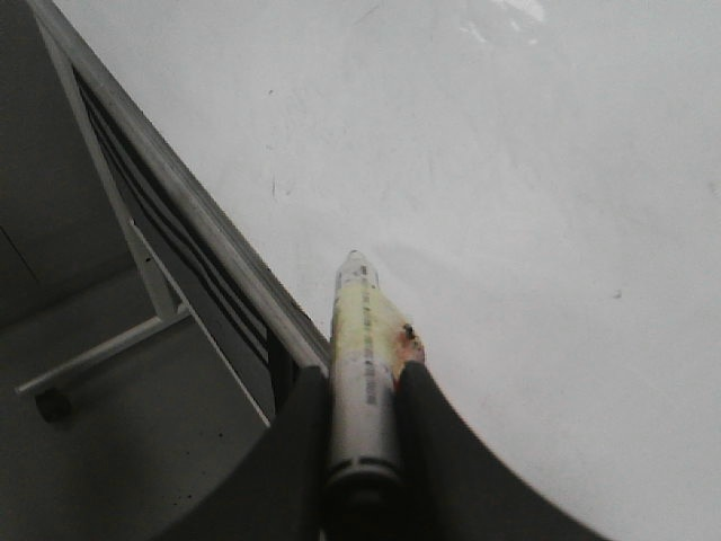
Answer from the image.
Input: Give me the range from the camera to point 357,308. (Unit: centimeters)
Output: 14.6 centimeters
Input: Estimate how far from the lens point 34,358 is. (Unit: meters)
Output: 1.196 meters
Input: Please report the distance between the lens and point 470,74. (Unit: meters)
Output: 0.198 meters
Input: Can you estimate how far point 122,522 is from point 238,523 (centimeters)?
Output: 113.7 centimeters
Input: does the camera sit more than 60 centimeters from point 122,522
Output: yes
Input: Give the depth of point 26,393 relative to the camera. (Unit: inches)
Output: 42.3 inches
